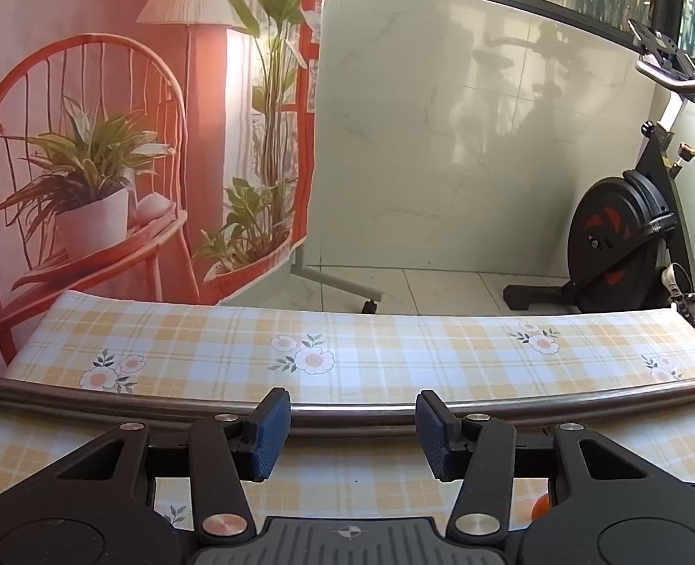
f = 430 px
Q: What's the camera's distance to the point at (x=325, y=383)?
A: Roughly 38 centimetres
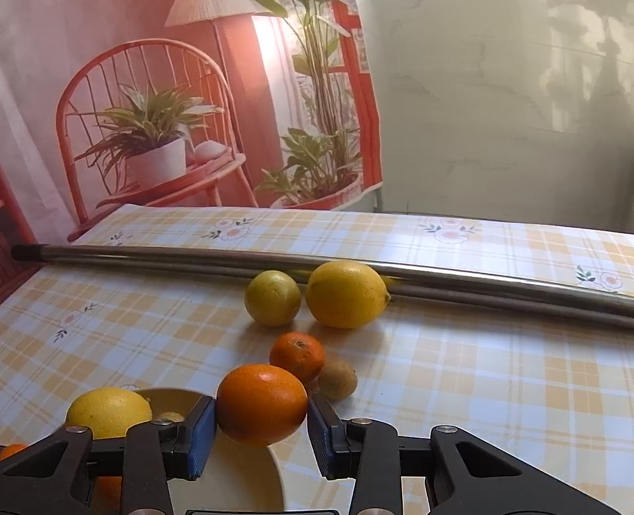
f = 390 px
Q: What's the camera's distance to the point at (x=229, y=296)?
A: Roughly 37 centimetres
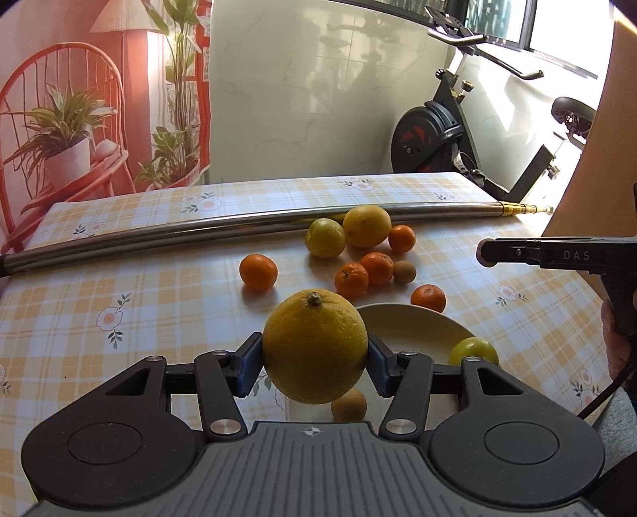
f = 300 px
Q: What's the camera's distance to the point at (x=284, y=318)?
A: Roughly 12 centimetres
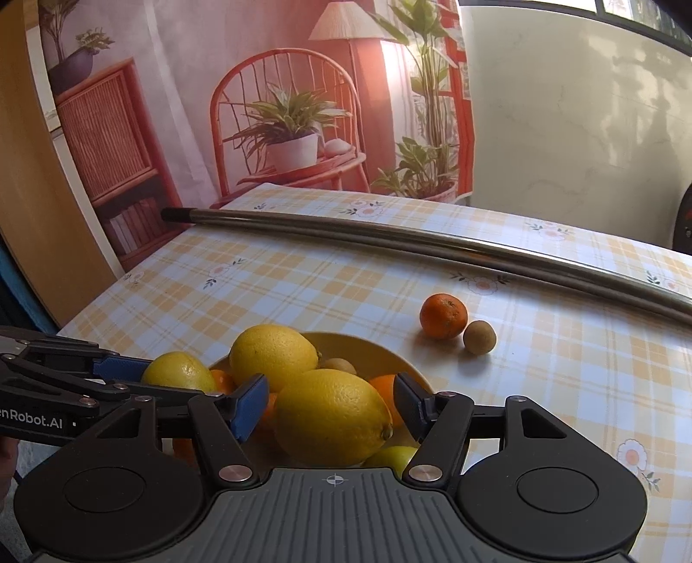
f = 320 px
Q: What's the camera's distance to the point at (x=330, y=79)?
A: Roughly 69 centimetres
